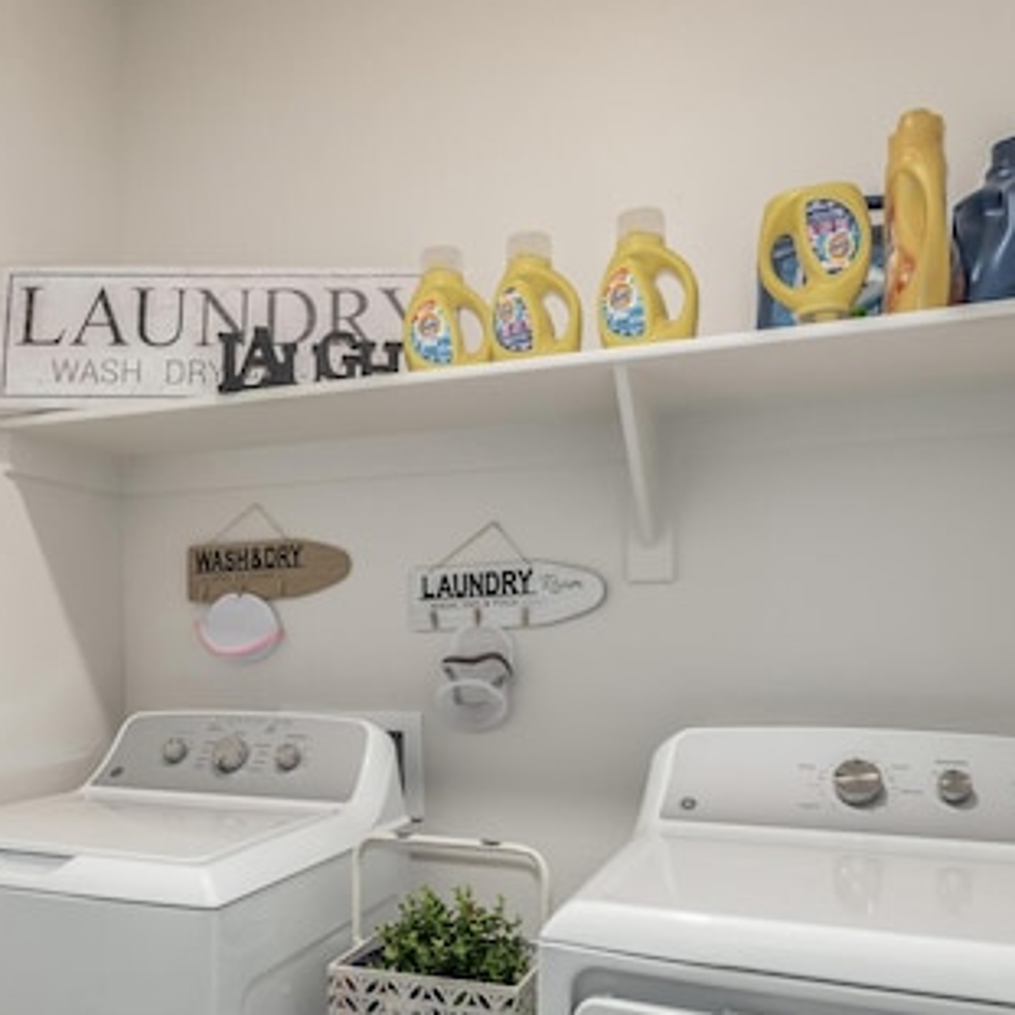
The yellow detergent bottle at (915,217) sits 1.44 meters from the camera.
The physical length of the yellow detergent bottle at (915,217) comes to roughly 0.25 meters.
